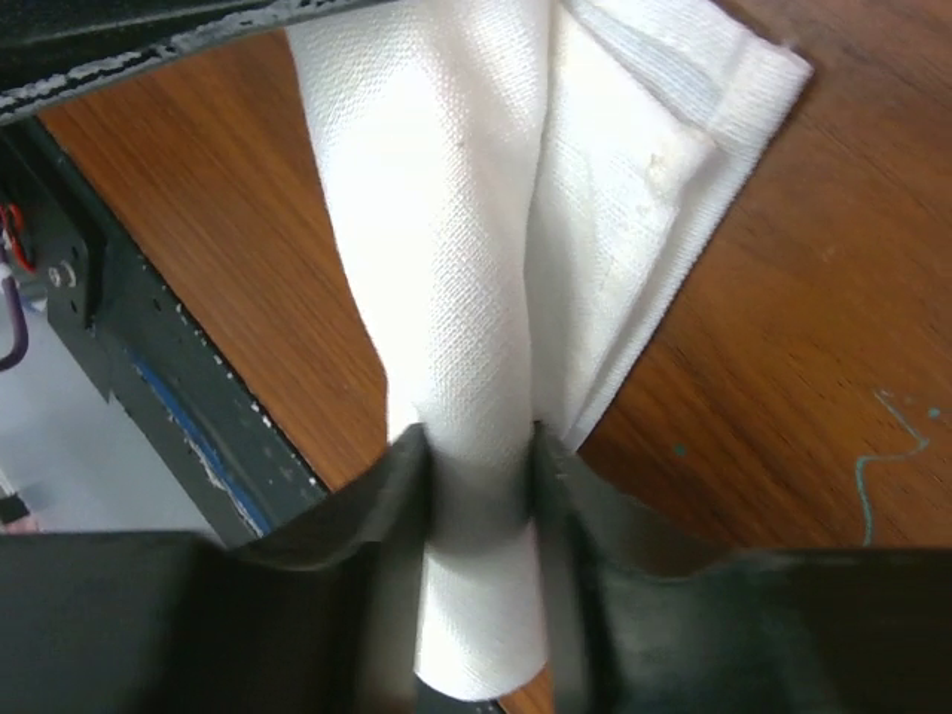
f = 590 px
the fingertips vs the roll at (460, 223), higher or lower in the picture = Lower
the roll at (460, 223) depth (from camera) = 11.4 centimetres
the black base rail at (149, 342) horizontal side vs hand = Left
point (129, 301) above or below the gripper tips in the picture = Above
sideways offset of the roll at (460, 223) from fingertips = 0.4 centimetres left
